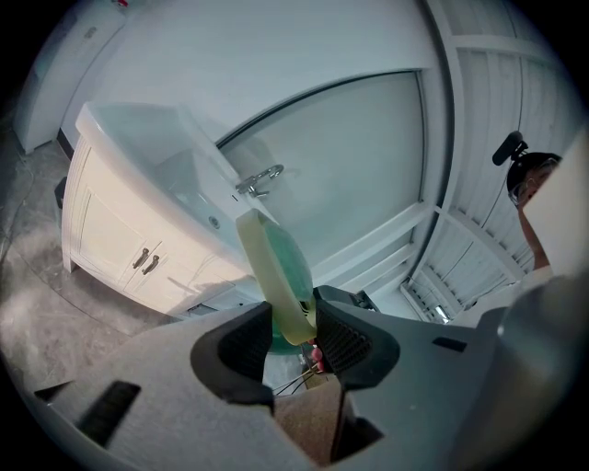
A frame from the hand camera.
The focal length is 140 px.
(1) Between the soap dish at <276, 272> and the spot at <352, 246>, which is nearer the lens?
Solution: soap dish at <276, 272>
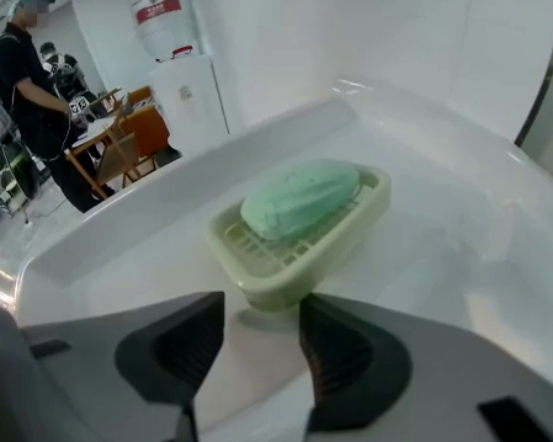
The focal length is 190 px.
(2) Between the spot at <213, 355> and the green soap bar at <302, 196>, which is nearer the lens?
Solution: spot at <213, 355>
